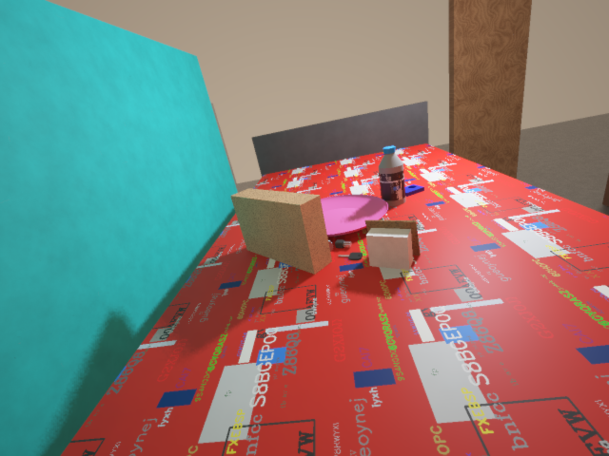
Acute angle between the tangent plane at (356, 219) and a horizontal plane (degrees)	0
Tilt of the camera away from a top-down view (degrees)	67
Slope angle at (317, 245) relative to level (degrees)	90
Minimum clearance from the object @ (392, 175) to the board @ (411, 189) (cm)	1.6
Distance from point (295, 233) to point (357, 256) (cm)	13.3
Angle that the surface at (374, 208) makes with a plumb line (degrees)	70
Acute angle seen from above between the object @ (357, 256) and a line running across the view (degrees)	21
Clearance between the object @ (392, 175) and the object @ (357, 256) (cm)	25.4
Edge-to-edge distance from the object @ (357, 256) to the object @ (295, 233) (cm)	2.0
